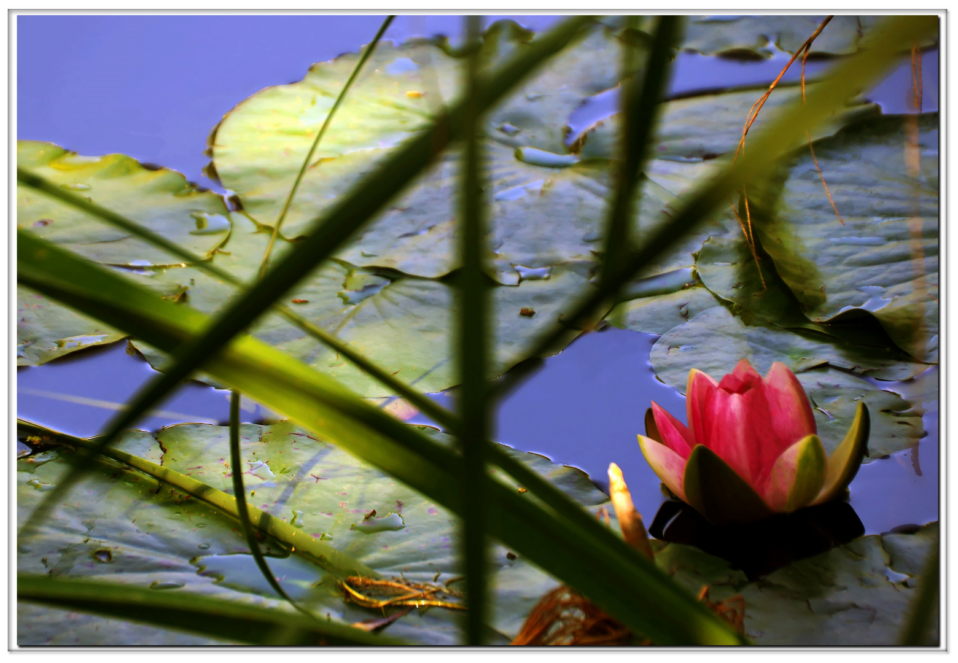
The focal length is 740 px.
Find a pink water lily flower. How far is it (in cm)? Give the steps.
Position in the image: (750, 447)
Endpoints: (639, 438), (863, 455)
Apparent size = sqrt((863 - 639)**2 + (455 - 438)**2) = 225 px
True size ~ 10.4 cm
Depth = focal length * true size / apparent size = 740 * 10.4 / 225 = 34.2 cm
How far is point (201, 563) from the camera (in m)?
0.347
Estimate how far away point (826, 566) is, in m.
0.327
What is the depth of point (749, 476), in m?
0.346
